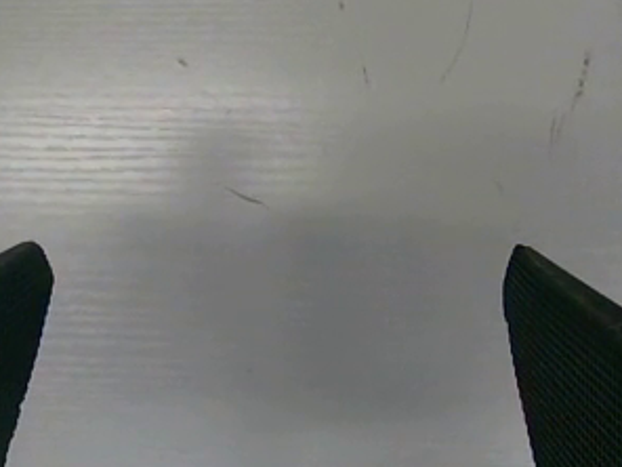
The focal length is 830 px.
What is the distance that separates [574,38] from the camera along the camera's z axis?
0.339m

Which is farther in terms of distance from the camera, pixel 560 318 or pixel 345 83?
pixel 345 83

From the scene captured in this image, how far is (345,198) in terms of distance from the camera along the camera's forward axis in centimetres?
33.3

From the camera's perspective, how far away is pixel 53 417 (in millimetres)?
325

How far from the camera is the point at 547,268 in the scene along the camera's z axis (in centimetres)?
13.0

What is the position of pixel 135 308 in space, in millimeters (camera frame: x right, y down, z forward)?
(-69, 29, 326)

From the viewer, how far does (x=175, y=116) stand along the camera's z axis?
1.057ft

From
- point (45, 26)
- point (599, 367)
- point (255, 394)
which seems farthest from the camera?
point (255, 394)

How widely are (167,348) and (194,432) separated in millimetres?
35

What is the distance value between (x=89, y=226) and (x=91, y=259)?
0.52 inches

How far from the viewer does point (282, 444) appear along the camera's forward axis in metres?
0.337

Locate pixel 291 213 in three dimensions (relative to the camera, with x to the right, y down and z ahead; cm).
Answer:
(-0.8, -0.8, 33.1)

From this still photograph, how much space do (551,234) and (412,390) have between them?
86 mm

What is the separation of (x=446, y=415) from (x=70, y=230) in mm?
168

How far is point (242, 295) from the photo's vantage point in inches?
13.02

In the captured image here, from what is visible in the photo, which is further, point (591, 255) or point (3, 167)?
point (591, 255)

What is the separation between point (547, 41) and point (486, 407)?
0.502ft

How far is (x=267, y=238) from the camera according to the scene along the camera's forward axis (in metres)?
0.330

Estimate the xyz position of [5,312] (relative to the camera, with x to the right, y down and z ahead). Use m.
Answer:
(-0.048, 0.012, 0.131)

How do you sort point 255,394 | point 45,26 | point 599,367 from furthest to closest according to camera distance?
point 255,394, point 45,26, point 599,367

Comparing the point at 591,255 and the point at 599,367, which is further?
the point at 591,255

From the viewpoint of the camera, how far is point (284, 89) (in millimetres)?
326
